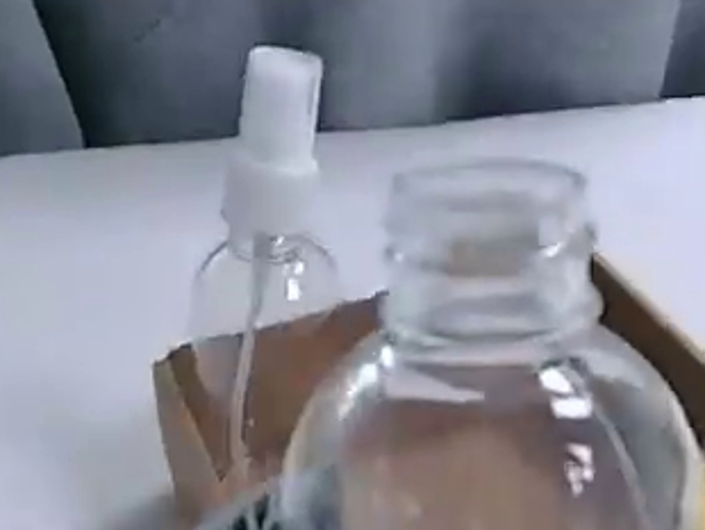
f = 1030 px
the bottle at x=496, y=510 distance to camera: 0.088 m
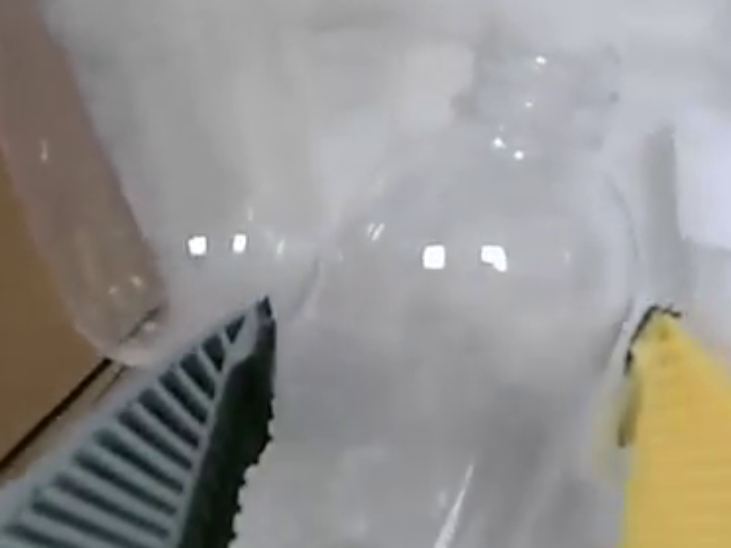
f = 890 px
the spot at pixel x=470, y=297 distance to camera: 0.147 m
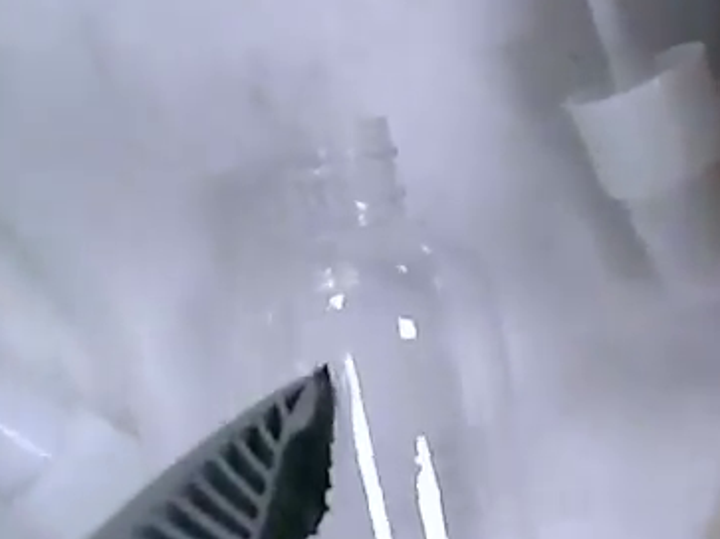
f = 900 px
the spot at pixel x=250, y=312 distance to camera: 0.153 m
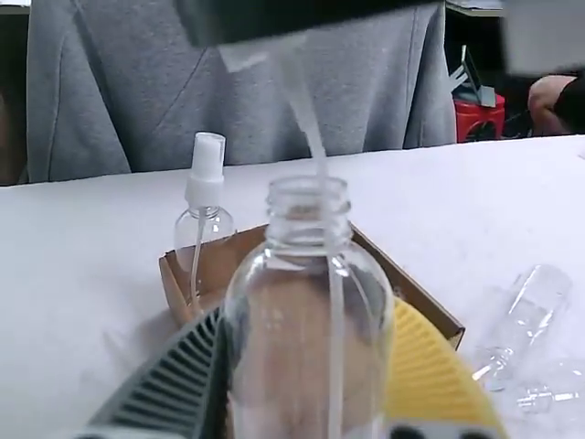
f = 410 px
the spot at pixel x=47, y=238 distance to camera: 0.339 m
